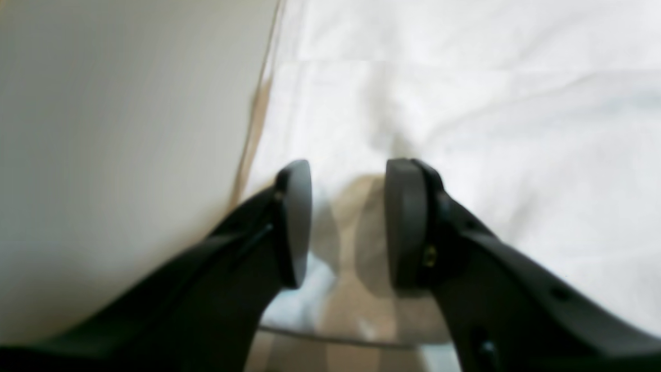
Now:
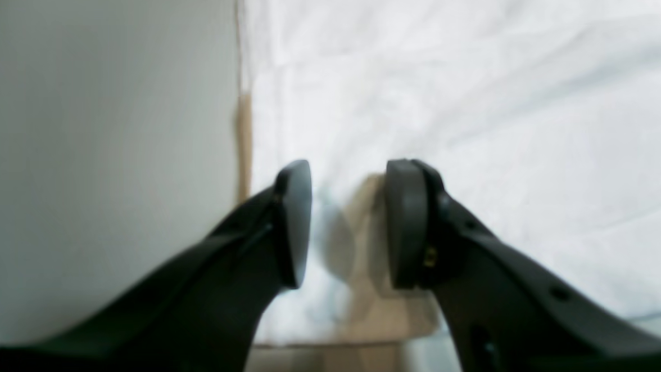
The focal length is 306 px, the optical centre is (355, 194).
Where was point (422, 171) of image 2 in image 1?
on the gripper
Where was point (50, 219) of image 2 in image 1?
out of view
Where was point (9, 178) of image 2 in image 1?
out of view
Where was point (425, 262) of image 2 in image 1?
on the gripper
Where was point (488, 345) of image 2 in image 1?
on the gripper
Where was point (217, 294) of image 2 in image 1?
on the gripper
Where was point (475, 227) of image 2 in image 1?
on the gripper
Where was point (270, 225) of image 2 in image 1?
on the gripper
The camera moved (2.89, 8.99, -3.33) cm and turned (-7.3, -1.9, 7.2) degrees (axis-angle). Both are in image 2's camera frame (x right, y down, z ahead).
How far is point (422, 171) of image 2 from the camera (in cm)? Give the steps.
Match in image 1: it moves with the camera, so can't triangulate
Depth by eye ~ 9.6 cm
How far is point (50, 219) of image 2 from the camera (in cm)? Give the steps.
Match in image 1: out of view, so can't triangulate
Depth by eye ~ 14.8 cm
